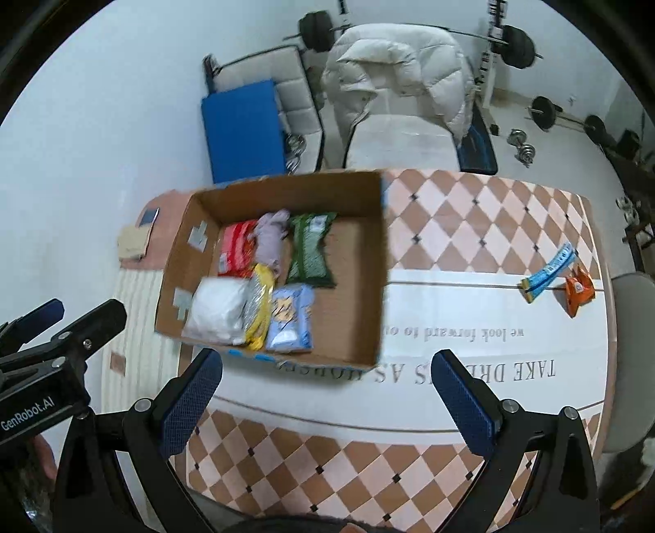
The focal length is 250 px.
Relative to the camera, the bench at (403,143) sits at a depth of 833 mm.
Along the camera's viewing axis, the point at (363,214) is 408 mm out.
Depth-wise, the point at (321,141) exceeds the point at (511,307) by 604 mm.
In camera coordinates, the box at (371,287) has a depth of 375 mm.
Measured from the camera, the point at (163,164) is 645 mm away.
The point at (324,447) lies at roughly 320 mm from the camera.
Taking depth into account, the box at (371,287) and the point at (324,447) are 257 mm apart.
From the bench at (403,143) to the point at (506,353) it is 822 mm.
